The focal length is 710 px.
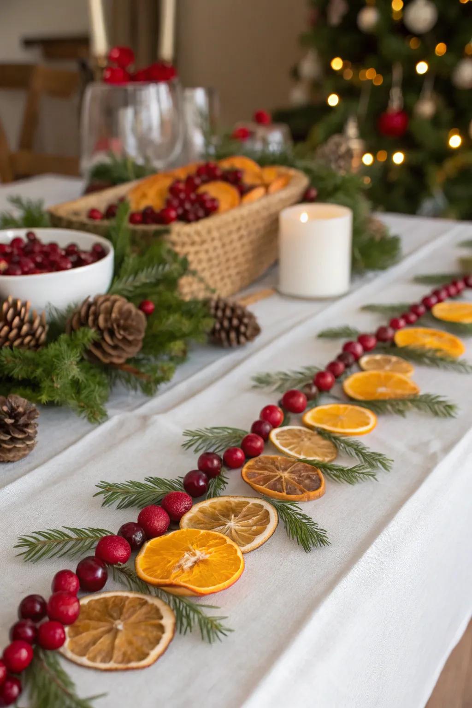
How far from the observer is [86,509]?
0.53 meters

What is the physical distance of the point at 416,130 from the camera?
2504 mm

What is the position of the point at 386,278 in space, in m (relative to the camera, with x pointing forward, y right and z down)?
(1.09, 0.23, -0.12)

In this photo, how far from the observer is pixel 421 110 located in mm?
2494

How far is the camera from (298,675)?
0.38m

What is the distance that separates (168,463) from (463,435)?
0.26 metres

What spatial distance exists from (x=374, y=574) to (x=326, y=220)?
1.96 ft

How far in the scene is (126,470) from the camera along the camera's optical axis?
1.93ft

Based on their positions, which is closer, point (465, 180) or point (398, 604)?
point (398, 604)

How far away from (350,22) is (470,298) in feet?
6.74

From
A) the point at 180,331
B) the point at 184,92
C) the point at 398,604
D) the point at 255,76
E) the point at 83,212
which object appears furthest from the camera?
the point at 255,76

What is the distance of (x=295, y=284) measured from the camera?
3.32 feet

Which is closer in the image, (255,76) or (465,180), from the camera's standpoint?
(465,180)

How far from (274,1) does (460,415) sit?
3469mm

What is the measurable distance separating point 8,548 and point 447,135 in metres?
2.41

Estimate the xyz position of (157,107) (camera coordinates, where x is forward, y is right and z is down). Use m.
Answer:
(1.22, -0.13, -0.42)

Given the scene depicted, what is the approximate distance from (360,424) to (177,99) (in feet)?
2.73

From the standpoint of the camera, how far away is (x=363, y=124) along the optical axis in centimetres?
268

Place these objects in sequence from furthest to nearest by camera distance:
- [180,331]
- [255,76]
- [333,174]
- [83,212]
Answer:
1. [255,76]
2. [333,174]
3. [83,212]
4. [180,331]

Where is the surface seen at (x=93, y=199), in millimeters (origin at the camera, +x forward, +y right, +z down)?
(982, -196, -213)

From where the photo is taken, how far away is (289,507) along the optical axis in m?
0.51

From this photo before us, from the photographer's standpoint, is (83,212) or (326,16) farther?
(326,16)

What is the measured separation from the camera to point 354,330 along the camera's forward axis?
2.85 ft
